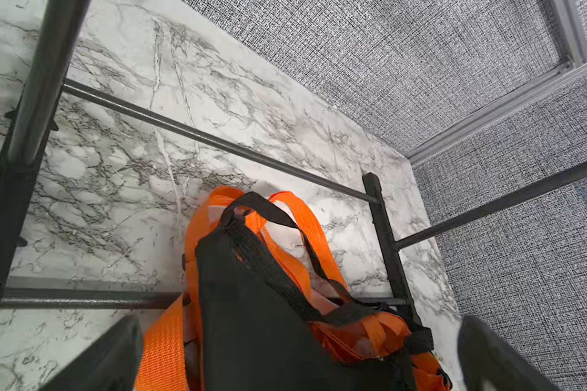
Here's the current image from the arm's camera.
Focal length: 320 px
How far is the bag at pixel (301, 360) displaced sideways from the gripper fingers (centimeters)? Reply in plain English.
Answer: The off-center distance of the bag at pixel (301, 360) from the gripper centerline is 0.6 cm to the right.
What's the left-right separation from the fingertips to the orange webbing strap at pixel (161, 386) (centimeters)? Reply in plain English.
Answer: Seen from the wrist camera, the orange webbing strap at pixel (161, 386) is offset from the fingertips by 9.4 cm to the left.
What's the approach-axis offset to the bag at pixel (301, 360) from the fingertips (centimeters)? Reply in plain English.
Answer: The approach depth from the fingertips to the bag at pixel (301, 360) is about 10.4 cm.
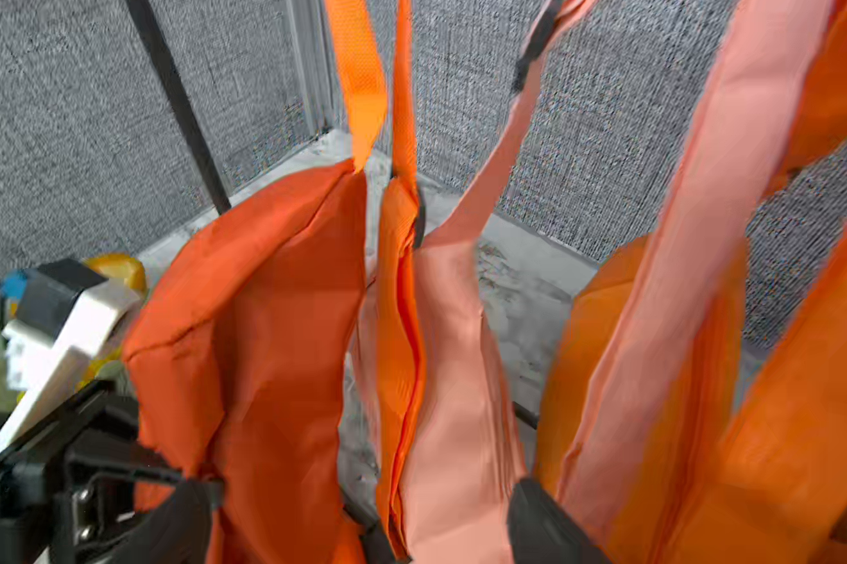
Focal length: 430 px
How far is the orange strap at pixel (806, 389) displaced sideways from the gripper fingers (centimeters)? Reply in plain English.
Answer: The off-center distance of the orange strap at pixel (806, 389) from the gripper centerline is 11.3 cm to the right.
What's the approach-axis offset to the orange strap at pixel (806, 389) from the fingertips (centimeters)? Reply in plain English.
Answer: The approach depth from the fingertips to the orange strap at pixel (806, 389) is about 2.4 cm.
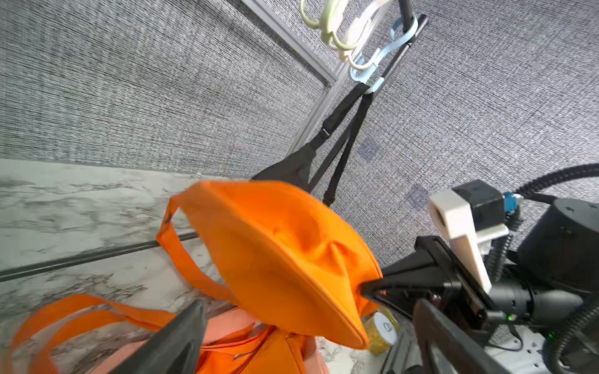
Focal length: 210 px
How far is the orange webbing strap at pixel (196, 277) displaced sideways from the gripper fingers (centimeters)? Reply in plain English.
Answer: The off-center distance of the orange webbing strap at pixel (196, 277) from the gripper centerline is 20.7 cm to the left.
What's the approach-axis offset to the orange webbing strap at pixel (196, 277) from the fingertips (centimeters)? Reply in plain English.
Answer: The approach depth from the fingertips to the orange webbing strap at pixel (196, 277) is about 22.2 cm.
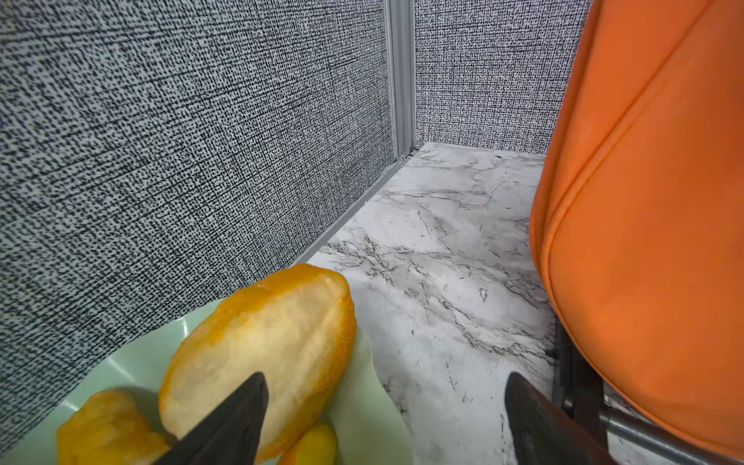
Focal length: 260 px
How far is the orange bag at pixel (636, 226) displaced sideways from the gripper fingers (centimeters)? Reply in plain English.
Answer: The off-center distance of the orange bag at pixel (636, 226) from the gripper centerline is 12.3 cm to the right.
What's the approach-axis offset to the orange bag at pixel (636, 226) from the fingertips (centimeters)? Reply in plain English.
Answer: The approach depth from the fingertips to the orange bag at pixel (636, 226) is about 5.1 cm.
